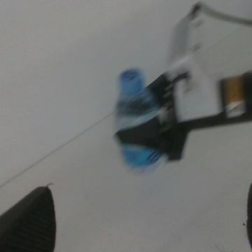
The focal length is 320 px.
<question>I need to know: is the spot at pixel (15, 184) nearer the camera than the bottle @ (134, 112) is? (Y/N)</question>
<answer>N</answer>
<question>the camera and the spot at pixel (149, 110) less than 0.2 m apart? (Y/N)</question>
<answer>N</answer>
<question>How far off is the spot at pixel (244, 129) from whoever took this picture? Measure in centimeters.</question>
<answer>58.0 cm</answer>
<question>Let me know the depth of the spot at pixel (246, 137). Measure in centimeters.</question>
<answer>56.2 cm</answer>
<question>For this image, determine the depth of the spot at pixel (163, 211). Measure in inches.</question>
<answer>19.4 in</answer>
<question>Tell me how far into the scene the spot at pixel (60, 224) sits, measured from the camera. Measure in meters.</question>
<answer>0.525 m</answer>
